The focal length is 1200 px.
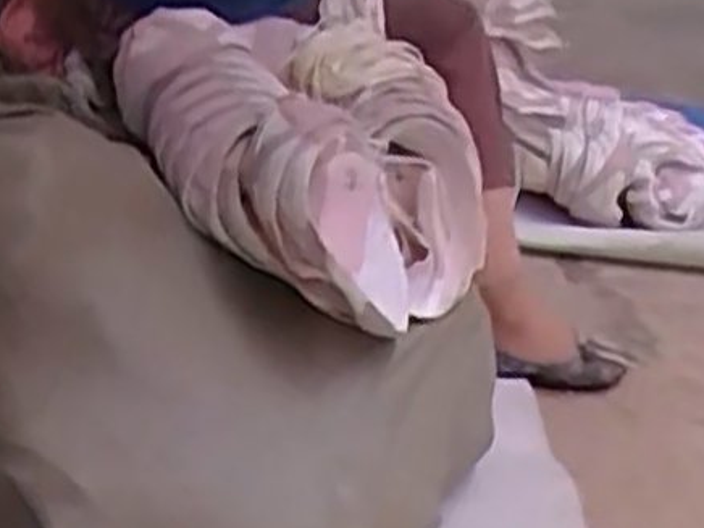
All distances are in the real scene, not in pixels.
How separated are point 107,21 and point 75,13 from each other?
52 millimetres

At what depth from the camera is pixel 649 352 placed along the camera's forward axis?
62.92 inches

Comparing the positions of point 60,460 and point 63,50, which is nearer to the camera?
point 60,460

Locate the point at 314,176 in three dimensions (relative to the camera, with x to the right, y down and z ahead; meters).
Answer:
(-0.033, -0.074, 1.032)

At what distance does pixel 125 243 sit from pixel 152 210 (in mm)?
68

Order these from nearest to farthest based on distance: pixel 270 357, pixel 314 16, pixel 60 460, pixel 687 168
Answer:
1. pixel 60 460
2. pixel 270 357
3. pixel 314 16
4. pixel 687 168

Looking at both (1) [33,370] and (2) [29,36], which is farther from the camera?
(2) [29,36]

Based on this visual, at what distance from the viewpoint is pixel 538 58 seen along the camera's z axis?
4.851 ft

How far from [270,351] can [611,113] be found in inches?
39.68

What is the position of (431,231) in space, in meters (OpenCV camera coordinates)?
(0.081, -0.033, 1.229)

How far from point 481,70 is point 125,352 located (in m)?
0.712

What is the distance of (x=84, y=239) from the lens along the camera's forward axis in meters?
0.934

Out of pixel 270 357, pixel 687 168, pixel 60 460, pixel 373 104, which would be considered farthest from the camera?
pixel 687 168

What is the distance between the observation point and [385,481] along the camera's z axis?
103.5 centimetres

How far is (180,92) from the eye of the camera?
1108 millimetres

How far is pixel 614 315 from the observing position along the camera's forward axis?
1.682 metres

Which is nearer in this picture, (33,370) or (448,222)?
(33,370)

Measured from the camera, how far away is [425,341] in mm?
1142

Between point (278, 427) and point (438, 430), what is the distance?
0.201m

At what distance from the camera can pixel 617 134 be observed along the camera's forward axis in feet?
6.150

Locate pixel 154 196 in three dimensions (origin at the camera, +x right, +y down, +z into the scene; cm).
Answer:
(-17.2, -5.9, 104.5)

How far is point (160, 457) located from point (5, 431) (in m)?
0.119

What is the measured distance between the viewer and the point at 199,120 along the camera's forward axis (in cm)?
108.7
